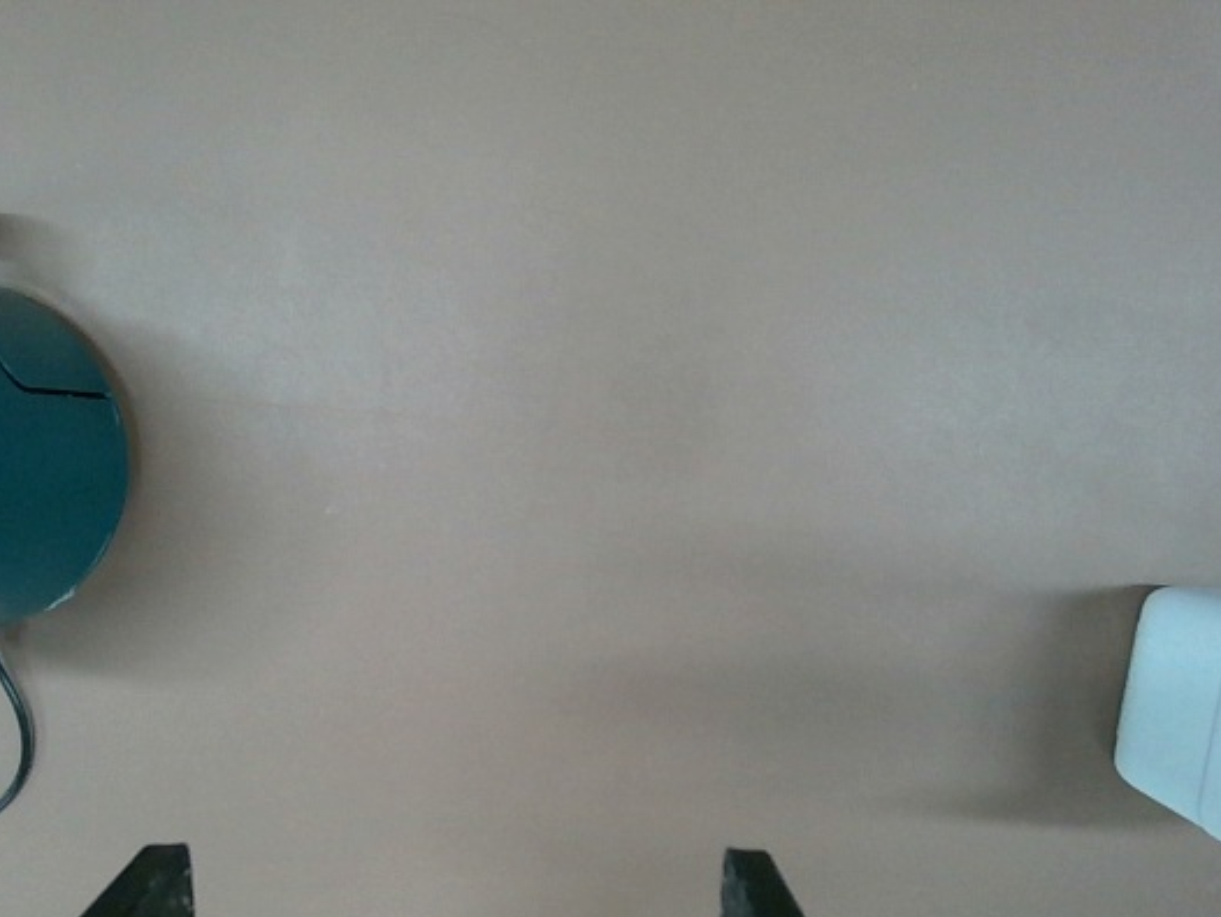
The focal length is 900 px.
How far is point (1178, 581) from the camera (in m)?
0.612
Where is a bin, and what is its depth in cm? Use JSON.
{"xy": [1182, 709], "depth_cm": 55.9}
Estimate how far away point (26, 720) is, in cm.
63.9
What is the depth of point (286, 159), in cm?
58.3
